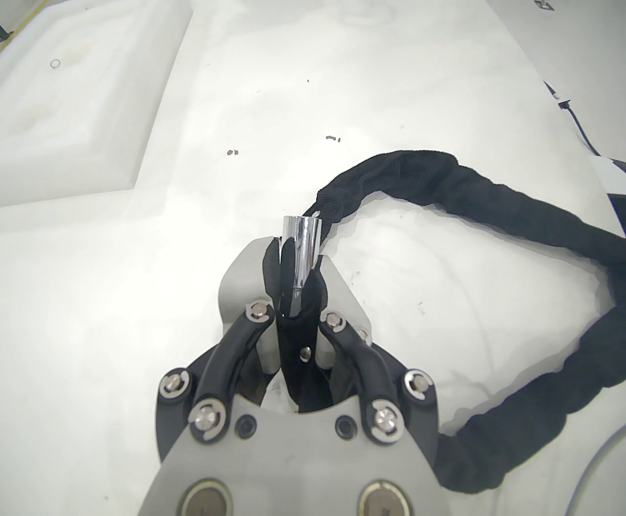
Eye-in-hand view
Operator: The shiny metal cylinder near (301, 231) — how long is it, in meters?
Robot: 0.05
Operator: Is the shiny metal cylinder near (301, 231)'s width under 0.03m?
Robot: yes
